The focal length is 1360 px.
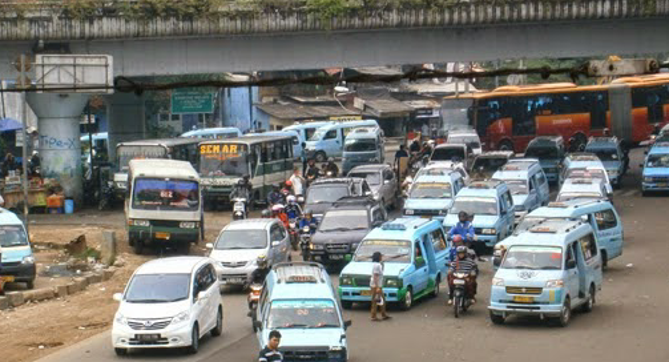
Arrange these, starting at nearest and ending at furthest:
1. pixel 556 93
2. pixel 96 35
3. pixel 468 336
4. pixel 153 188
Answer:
pixel 468 336, pixel 153 188, pixel 96 35, pixel 556 93

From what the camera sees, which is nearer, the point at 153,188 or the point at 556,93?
the point at 153,188

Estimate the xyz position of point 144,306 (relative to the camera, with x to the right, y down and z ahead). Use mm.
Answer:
(-3384, 2238, 24281)

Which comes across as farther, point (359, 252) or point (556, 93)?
point (556, 93)

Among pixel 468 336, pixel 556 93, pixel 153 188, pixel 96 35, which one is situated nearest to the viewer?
pixel 468 336

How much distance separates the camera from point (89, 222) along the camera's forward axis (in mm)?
45982

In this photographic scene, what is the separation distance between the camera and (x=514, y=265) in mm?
26995

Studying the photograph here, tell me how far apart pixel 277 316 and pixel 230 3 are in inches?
1033

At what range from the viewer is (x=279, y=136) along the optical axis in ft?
169

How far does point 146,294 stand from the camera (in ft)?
80.9

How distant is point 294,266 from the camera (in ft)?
79.6

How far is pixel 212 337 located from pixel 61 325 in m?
4.30

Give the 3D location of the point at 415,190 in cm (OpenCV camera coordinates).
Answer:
(245, 30, 4101)

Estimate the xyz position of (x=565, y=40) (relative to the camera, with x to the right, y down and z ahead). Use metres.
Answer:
(8.37, -5.08, 49.01)

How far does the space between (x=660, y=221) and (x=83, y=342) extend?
2312cm

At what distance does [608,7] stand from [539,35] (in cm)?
276

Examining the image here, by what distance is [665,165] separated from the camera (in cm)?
5006

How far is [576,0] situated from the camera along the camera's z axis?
4771 cm

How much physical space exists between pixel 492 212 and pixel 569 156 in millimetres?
12020

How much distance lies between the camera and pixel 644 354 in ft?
79.1

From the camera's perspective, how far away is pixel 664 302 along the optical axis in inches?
1167

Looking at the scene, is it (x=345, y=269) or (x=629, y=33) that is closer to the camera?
(x=345, y=269)

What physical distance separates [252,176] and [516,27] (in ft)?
35.9
